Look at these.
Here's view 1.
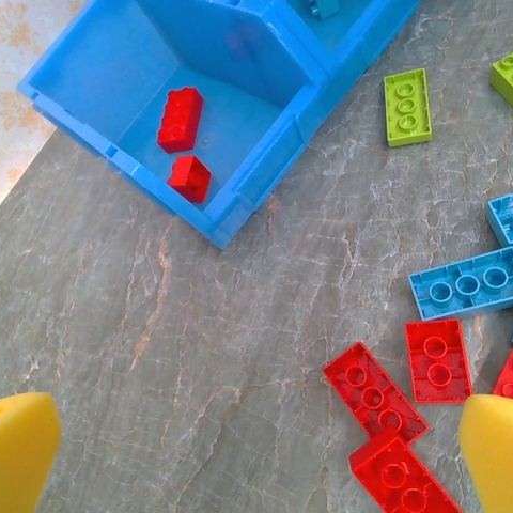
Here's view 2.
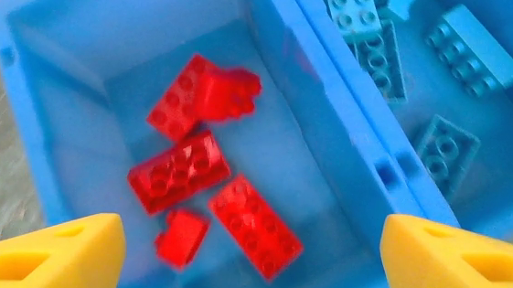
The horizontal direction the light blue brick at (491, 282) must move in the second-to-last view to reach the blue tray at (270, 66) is left.
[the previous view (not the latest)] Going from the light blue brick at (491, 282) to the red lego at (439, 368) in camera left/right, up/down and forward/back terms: 1.4 inches left, 2.0 inches down and 0.4 inches back.
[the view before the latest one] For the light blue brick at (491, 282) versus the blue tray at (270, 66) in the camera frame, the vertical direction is down.
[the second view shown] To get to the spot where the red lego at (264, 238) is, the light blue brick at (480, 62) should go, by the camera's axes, 5.9 inches left, 4.6 inches down and 0.4 inches back.
